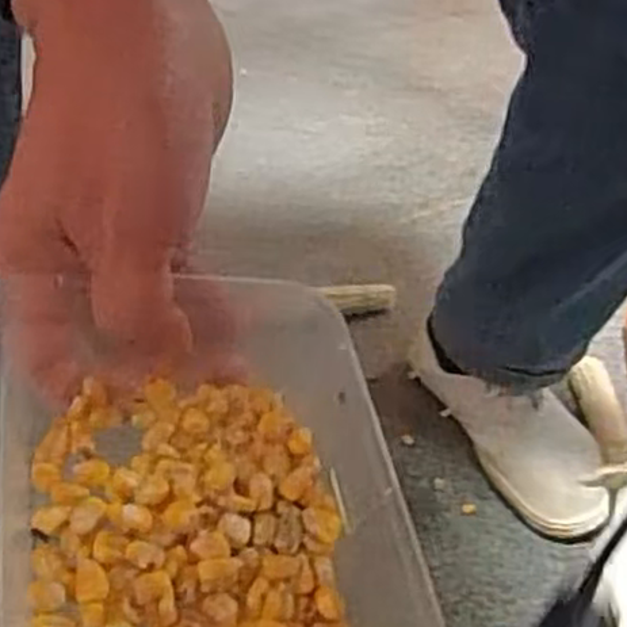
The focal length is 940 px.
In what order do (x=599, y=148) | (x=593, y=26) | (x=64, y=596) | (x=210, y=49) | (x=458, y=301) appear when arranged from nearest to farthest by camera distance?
(x=64, y=596), (x=210, y=49), (x=593, y=26), (x=599, y=148), (x=458, y=301)

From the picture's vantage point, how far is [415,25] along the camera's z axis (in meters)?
2.062

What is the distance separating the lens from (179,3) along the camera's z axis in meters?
0.274

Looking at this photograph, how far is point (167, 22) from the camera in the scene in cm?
26.8

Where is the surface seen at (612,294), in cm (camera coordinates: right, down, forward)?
(20.3, -1.3, 63.1)

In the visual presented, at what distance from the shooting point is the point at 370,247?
1036 mm

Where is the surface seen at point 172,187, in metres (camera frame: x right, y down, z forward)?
(-0.039, -0.035, 0.263)

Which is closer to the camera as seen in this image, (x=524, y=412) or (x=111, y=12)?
(x=111, y=12)

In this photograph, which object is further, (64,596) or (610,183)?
(610,183)

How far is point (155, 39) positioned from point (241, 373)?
11.0 centimetres

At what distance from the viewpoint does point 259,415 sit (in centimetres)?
29.9

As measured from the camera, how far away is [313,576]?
0.258 metres

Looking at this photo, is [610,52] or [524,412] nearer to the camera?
[610,52]

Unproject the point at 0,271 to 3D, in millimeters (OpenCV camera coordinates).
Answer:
(-90, -12, 277)

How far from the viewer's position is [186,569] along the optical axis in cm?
25.2

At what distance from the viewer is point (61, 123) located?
0.857 feet

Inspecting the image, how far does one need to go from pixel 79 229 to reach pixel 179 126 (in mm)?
40

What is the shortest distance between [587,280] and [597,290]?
1.0 centimetres

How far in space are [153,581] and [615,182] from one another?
0.423 m

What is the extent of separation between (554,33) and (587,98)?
0.043m

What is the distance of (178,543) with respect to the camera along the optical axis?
257mm

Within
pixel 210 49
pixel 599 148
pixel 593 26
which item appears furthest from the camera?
pixel 599 148

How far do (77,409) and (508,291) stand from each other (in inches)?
16.93
